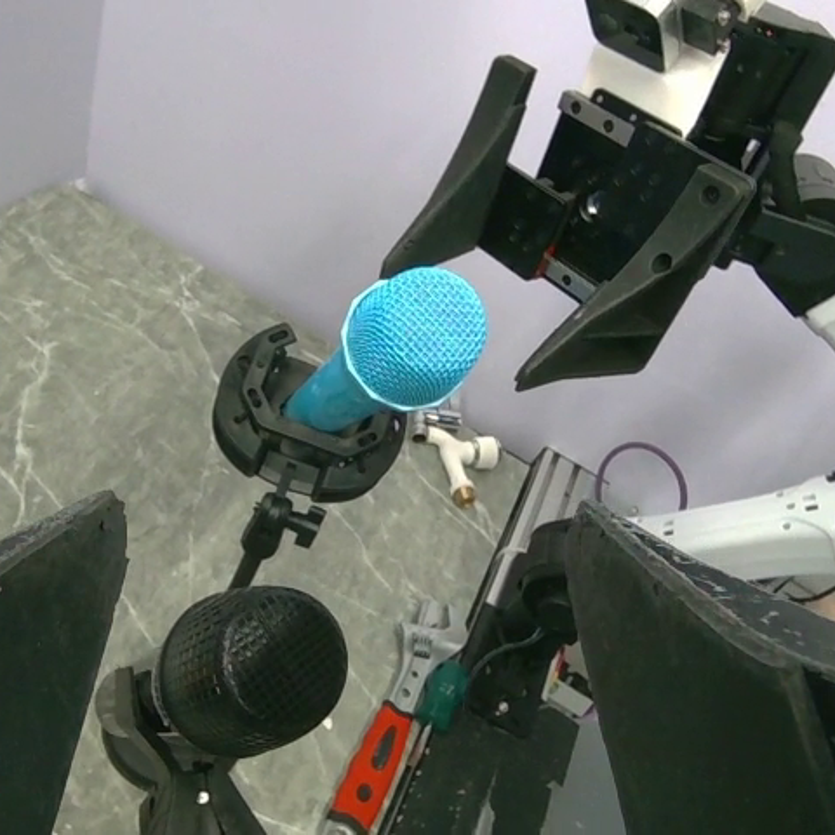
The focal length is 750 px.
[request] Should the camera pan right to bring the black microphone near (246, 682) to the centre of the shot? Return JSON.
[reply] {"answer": "no"}
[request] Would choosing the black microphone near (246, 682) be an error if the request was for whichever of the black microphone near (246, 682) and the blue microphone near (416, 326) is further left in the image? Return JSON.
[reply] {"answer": "no"}
